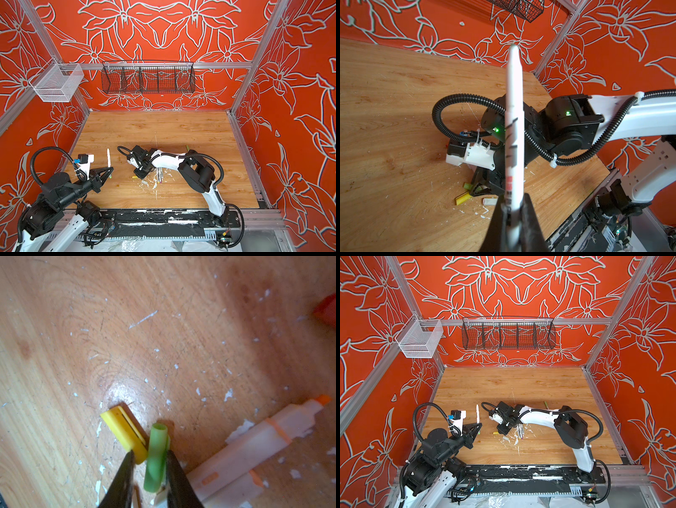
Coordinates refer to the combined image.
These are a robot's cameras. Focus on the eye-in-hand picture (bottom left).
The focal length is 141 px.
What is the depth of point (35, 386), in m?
0.123
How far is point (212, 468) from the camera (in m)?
0.088
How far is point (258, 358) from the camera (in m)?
0.083
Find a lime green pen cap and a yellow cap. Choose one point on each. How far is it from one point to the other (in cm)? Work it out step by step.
Lime green pen cap: pixel (157, 448), depth ≈ 9.1 cm
Yellow cap: pixel (123, 430), depth ≈ 9.9 cm
Gap across the image ≈ 2.5 cm
Depth gap = 9.9 − 9.1 = 0.8 cm
Straight-line distance = √(gap across the image² + depth gap²) = √(2.5² + 0.8²) = 2.6 cm
